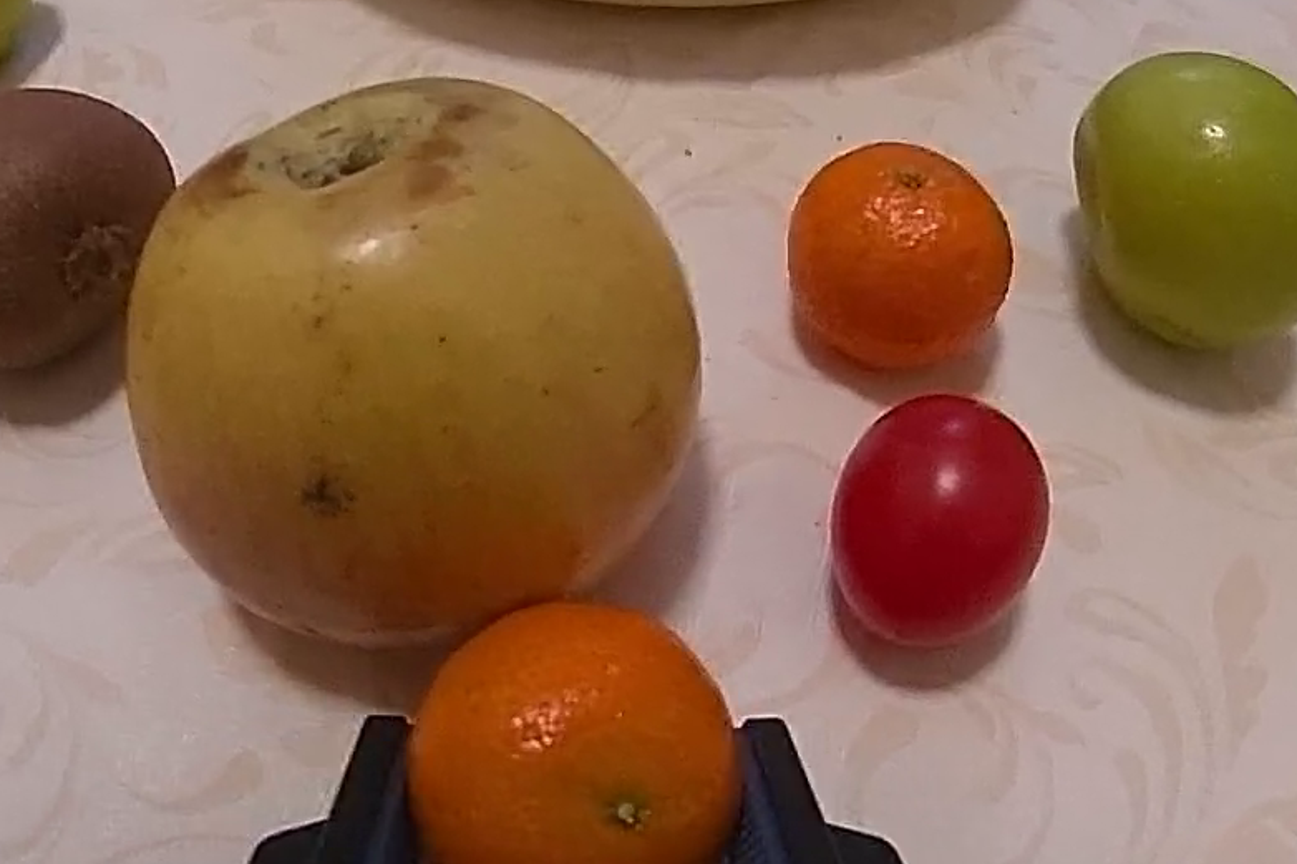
After a 90-degree counterclockwise rotation of the image, is the big yellow apple at (413, 375) positioned below or above the green apple at (1206, 173)? -> below
Tap the big yellow apple at (413, 375) on its side nearest the green apple at (1206, 173). Does it scoot right or left as the camera sees it? -> left
If y increases upward from the bottom of the image, is the y of the green apple at (1206, 173) minus the y of the big yellow apple at (413, 375) positive or negative? -> positive
